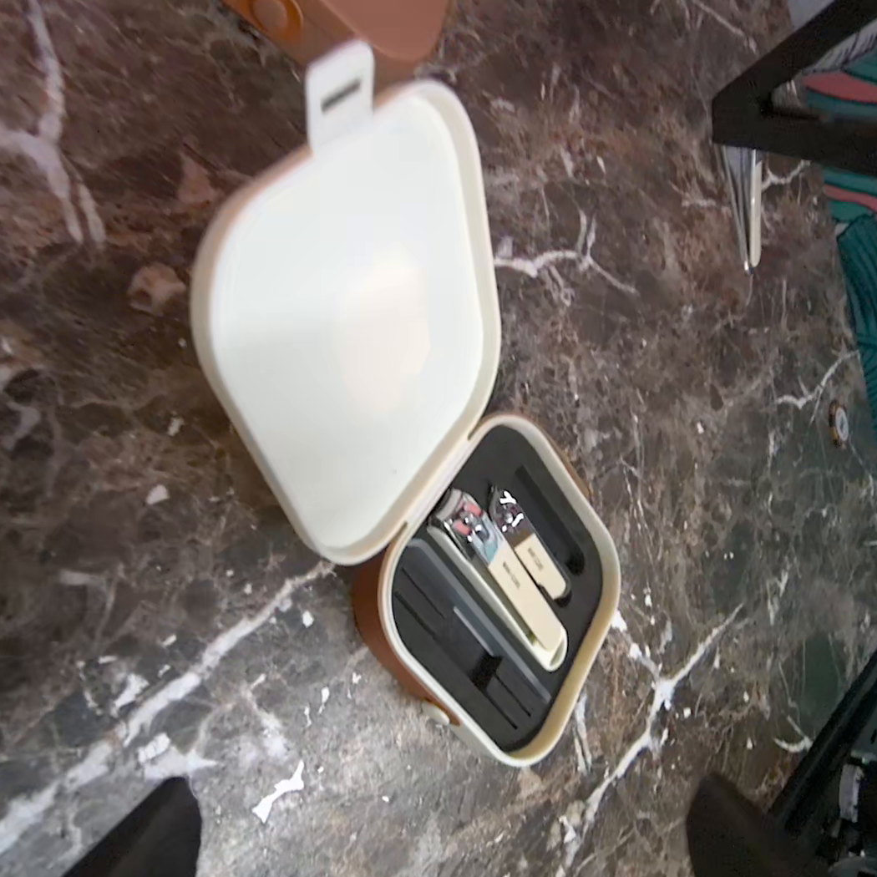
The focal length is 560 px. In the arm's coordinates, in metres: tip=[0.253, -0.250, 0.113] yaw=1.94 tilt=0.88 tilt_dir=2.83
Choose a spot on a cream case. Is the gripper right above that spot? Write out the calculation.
Cream case: pixel (345, 290)
Going straight down, the gripper lands at: (244, 708)
Error right in the image ≈ -0.002 m
Error up in the image ≈ 0.102 m
Image right, in the arm's axes = (cos(yaw), sin(yaw)) = (cos(1.94), sin(1.94)) = (-0.361, 0.933)
Image up, in the arm's axes = (-sin(yaw), cos(yaw)) = (-0.933, -0.361)
Move = error right · image right + error up · image up = -0.002 · (-0.361, 0.933) + 0.102 · (-0.933, -0.361) = (-0.094, -0.039) m
Target = tip + move = (0.253, -0.250) + (-0.094, -0.039) = (0.159, -0.289) m
Length of the move = √((-0.094)² + (-0.039)²) = 0.102 m
Lined up (within 0.02 m)? 0.102 ≥ 0.02, so no
